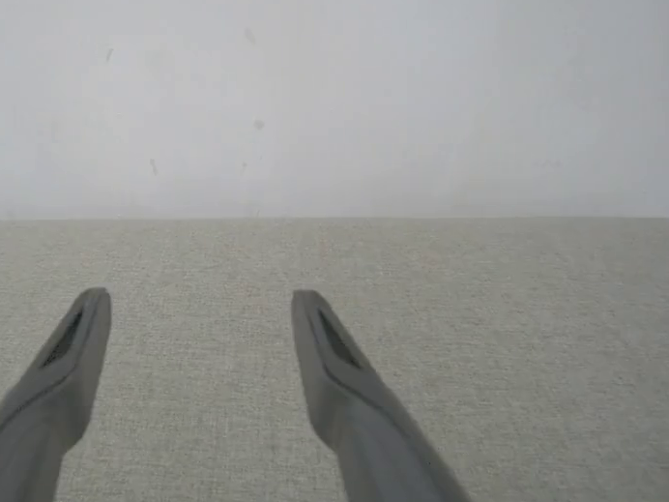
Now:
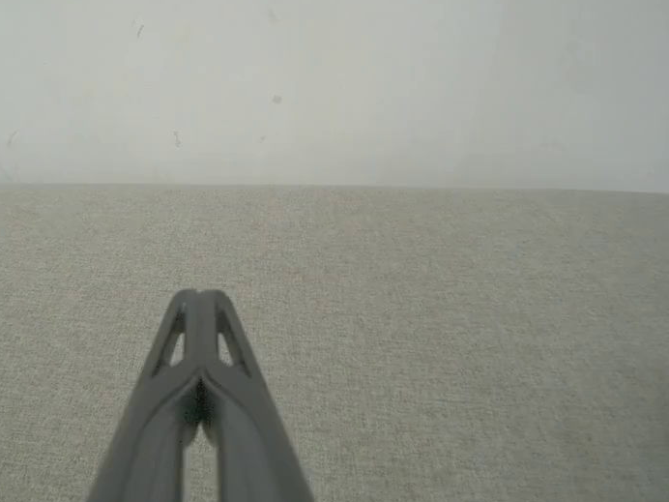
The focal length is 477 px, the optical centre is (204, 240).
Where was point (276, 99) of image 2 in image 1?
[257, 123]
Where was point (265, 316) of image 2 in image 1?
[239, 396]
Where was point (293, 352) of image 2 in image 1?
[271, 445]
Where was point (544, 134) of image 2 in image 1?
[545, 154]
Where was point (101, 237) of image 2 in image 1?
[58, 293]
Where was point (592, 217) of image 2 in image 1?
[606, 254]
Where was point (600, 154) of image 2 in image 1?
[606, 172]
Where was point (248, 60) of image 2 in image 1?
[226, 83]
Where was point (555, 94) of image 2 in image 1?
[555, 111]
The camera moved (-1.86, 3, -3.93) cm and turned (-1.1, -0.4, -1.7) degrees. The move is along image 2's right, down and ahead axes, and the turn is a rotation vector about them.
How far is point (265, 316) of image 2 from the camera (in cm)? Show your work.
In image 1: (239, 396)
Lens distortion: small
With the camera's turn undone = (239, 396) rotated by (1.1, 0.4, 1.7) degrees = (238, 387)
Disparity in y = 387 − 316 = 71 px
Pixels from centre = 387 − 240 = 147 px
Depth = (focal length × move down − pixels from centre × move ahead) ÷ disparity = (477 × 3 − 147 × (-3.93)) ÷ 71 = (1431 − (-577.71)) ÷ 71 = 2008.71 ÷ 71 = 28.3 cm
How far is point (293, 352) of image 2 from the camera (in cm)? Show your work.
In image 1: (271, 445)
Lens distortion: small
With the camera's turn undone = (271, 445) rotated by (1.1, 0.4, 1.7) degrees = (268, 436)
Disparity in y = 436 − 352 = 84 px
Pixels from centre = 436 − 240 = 196 px
Depth = (focal length × move down − pixels from centre × move ahead) ÷ disparity = (477 × 3 − 196 × (-3.93)) ÷ 84 = (1431 − (-770.28)) ÷ 84 = 2201.28 ÷ 84 = 26.2 cm
